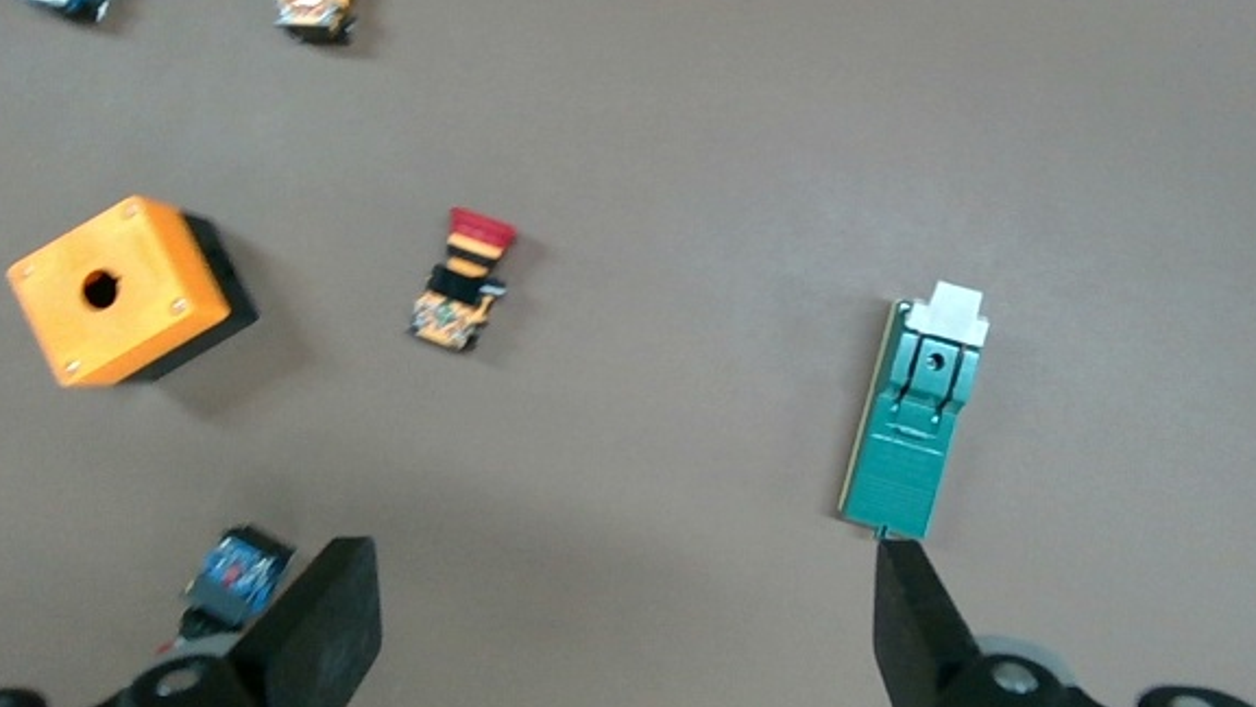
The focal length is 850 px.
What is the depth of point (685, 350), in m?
0.480
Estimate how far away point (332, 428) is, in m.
0.485
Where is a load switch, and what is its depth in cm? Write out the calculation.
Position in the image: (919, 422)
Opposite edges: (879, 535), (949, 285)
Size in the image = sqrt((949 - 879)^2 + (535 - 285)^2) = 260 px
Real size ≈ 13.8 cm
Distance from the camera = focal length * real size / size in the image = 850 * 13.8 / 260 = 45.1 cm
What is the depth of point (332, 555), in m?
0.138
